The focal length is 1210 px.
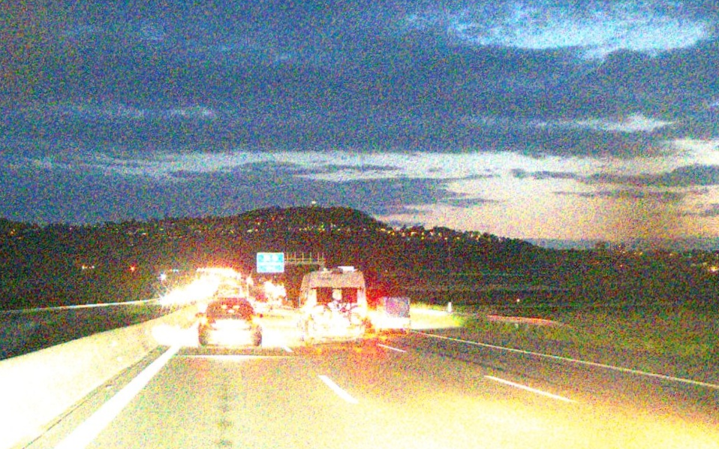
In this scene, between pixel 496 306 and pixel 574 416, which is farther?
pixel 496 306

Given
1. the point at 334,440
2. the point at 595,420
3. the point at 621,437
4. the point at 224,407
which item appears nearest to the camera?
the point at 334,440

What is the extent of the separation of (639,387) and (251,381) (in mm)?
7052

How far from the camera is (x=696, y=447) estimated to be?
13.2 meters

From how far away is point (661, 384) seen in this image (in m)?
23.4

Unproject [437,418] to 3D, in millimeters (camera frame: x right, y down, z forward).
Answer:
(1022, 2429, 15937)

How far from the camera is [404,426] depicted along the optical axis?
14.7 meters

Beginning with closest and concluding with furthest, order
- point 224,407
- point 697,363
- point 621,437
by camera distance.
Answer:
point 621,437, point 224,407, point 697,363

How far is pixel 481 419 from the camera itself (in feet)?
52.2

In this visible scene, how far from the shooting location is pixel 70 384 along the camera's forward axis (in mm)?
17392

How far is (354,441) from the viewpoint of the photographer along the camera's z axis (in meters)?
13.2

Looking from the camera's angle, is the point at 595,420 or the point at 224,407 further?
the point at 224,407

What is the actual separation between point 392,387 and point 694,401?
5107 mm

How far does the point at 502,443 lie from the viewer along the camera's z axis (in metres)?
13.4

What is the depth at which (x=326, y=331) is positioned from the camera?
38.5 metres

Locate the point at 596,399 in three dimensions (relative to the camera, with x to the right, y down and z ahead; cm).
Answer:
(373, 263, 1940)

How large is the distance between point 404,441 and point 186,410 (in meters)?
4.21

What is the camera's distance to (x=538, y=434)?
14244 millimetres

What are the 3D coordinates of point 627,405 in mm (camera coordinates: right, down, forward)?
(4015, 2597, 18557)

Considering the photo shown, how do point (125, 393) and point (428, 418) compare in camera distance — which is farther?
point (125, 393)

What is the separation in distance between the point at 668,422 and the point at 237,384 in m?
8.53

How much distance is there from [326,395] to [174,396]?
2.50 metres

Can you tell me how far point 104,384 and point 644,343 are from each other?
23.8m
